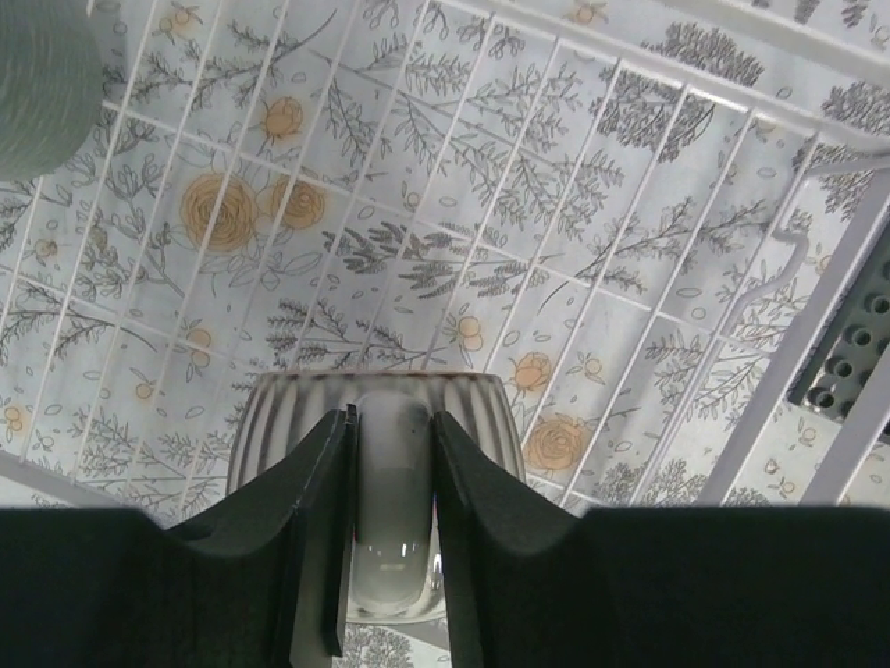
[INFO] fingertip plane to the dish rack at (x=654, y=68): 18.6cm.
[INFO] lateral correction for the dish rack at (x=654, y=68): Right.
